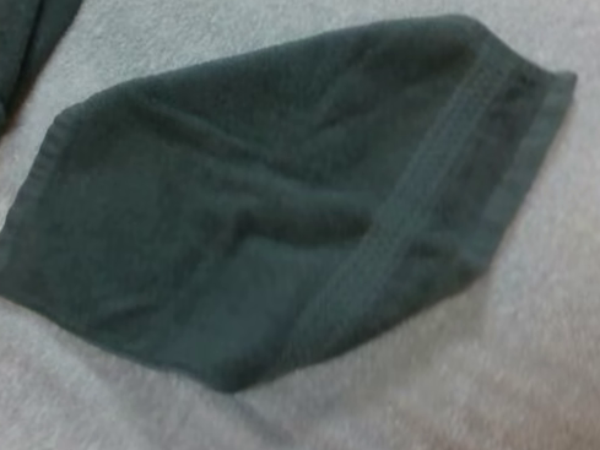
lens-to-point at (352, 54) distance (millimeters)	498
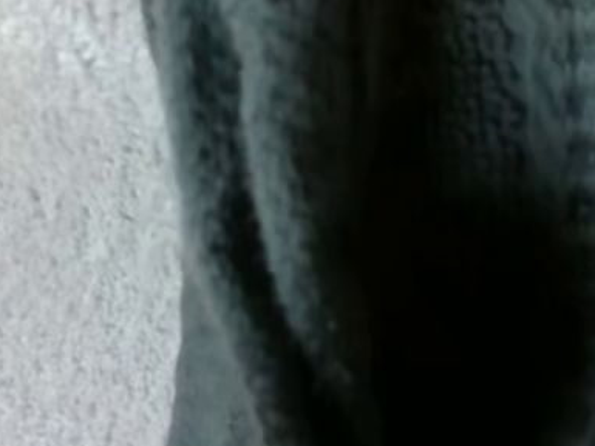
lens-to-point at (85, 397) distance (millimeters)	205
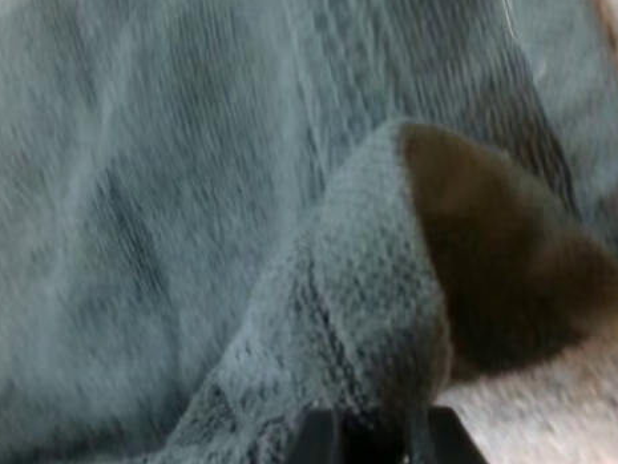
lens-to-point at (100, 71) distance (millimeters)	179
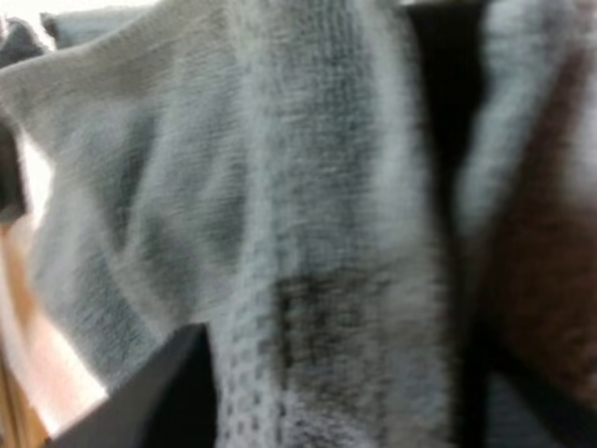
lens-to-point at (439, 44) distance (millimeters)	111
